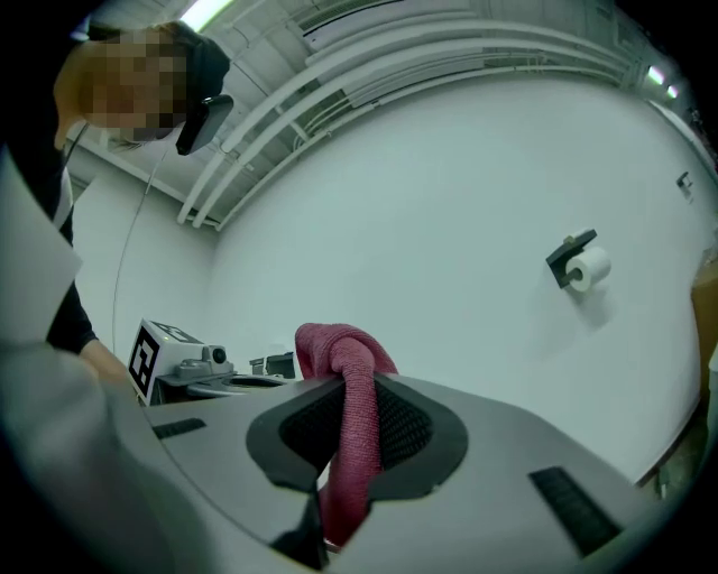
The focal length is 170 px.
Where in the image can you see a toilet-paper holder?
(582, 264)

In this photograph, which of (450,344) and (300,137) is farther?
(300,137)

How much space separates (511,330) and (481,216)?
36.1 centimetres

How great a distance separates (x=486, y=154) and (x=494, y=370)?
80.5 cm

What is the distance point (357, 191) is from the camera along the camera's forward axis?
2.408 ft

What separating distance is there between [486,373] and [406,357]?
0.734 ft

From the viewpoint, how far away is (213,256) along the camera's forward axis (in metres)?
1.441

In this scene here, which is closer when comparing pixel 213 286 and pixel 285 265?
pixel 285 265

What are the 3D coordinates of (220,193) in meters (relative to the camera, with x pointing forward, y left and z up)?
(1.130, 1.248, 0.849)

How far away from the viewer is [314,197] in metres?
0.869

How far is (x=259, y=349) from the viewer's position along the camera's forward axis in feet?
2.440

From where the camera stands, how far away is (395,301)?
52.3 cm

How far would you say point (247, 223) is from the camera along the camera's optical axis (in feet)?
3.994

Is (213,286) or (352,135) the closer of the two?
(352,135)

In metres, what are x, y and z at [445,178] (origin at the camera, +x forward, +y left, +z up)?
(0.552, -0.330, 0.429)

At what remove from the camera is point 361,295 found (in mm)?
579

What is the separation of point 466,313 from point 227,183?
184.8 cm

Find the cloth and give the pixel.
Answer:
(350,448)

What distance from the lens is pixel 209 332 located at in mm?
1086
